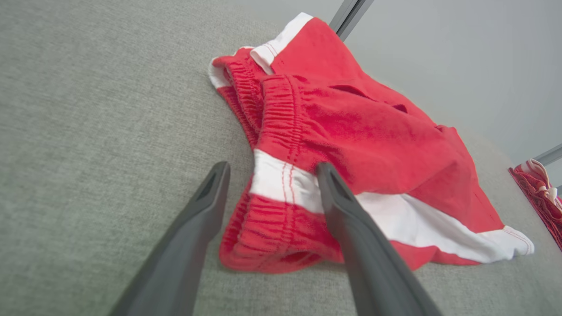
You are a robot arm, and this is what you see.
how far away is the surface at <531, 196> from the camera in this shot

about 36 cm

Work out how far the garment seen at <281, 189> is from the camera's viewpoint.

about 10 cm

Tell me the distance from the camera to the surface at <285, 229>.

about 9 cm

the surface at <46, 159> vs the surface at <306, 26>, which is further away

the surface at <306, 26>

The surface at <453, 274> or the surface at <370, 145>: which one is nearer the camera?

the surface at <370, 145>

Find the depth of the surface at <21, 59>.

about 11 cm

